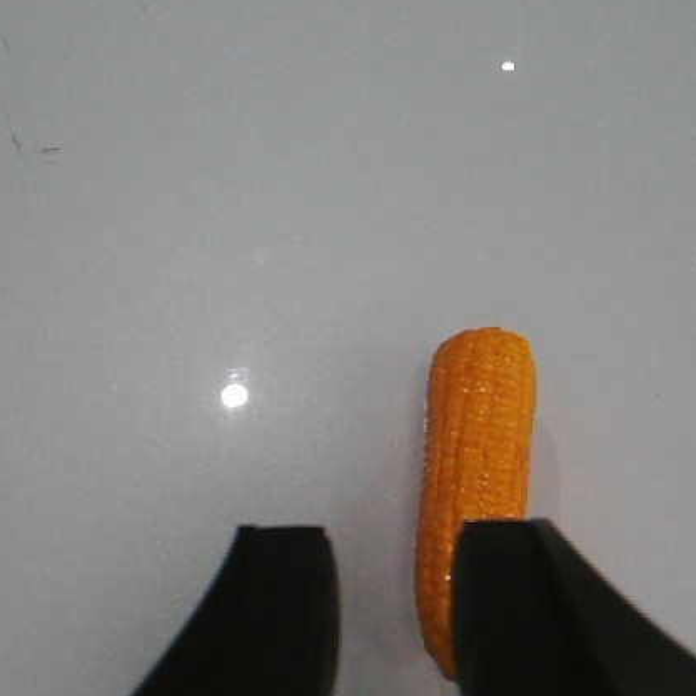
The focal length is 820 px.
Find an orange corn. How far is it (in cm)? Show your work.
Pixel: (481, 381)
Edge pixels: (421, 499), (525, 507)
Span in pixels = sqrt((525 - 421)^2 + (507 - 499)^2) = 104 px
Physical span ≈ 3.8 cm
Distance from the camera = focal length * physical span / span in pixels = 820 * 3.8 / 104 = 30.0 cm
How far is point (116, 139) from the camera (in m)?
0.463
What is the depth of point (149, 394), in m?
0.371
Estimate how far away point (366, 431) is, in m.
0.358
